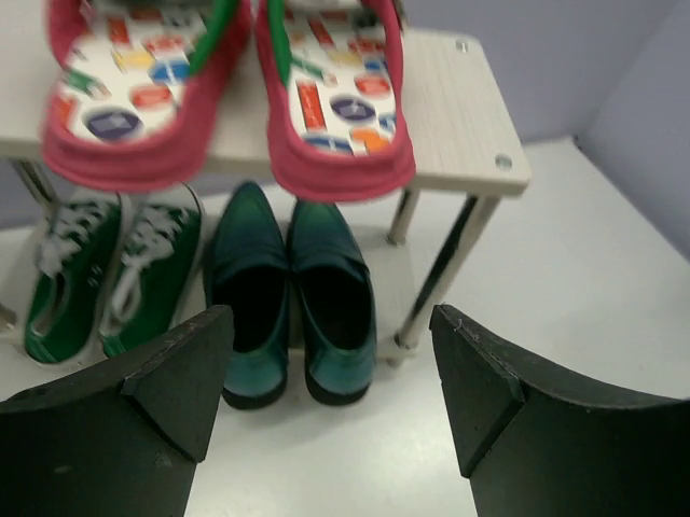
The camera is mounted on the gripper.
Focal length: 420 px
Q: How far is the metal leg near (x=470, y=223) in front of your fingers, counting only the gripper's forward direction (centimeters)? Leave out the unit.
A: 15.2
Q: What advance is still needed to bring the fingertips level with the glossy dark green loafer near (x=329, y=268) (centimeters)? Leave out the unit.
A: 20.6
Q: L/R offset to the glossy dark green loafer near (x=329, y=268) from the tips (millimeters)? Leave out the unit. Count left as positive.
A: 14
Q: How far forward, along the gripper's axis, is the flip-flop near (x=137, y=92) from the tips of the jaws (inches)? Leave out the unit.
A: 5.2
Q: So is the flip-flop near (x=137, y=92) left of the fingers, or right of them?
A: left
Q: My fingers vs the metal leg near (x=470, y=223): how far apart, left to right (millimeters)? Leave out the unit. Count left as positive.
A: -103
